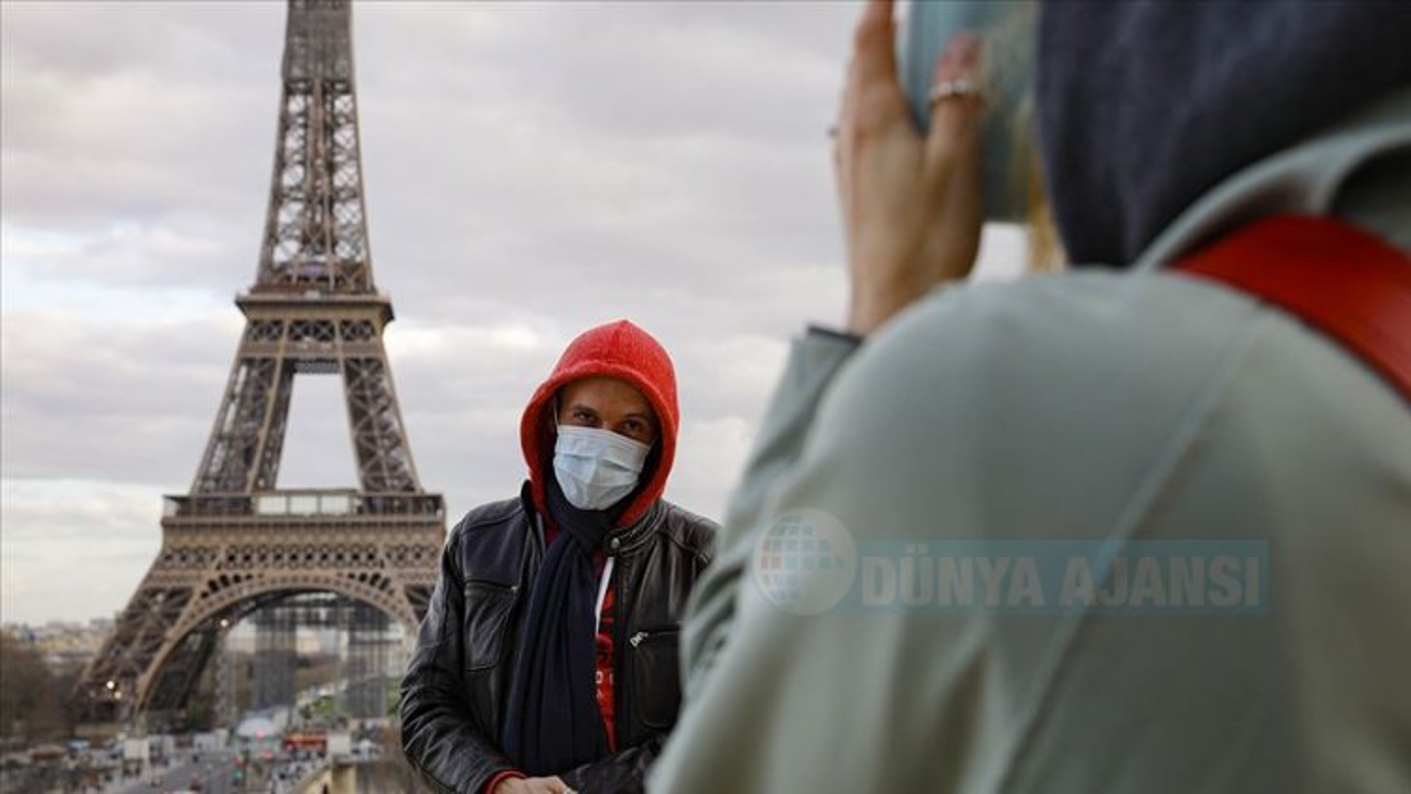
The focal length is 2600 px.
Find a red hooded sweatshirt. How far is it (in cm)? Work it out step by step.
Location: (540, 437)
Endpoints: (608, 742), (612, 324)
Span in pixels = sqrt((612 - 608)^2 + (742 - 324)^2) = 418 px
True span: about 64.5 cm
Depth = focal length * true span / span in pixels = 2600 * 64.5 / 418 = 401.2 cm
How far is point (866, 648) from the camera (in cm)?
191.6
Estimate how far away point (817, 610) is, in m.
1.929
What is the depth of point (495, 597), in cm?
391.9
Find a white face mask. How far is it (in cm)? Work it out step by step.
Location: (597, 465)
Endpoints: (554, 460), (640, 471)
Span in pixels = sqrt((640 - 554)^2 + (471 - 460)^2) = 87 px
True span: about 13.3 cm
Depth = focal length * true span / span in pixels = 2600 * 13.3 / 87 = 397.5 cm
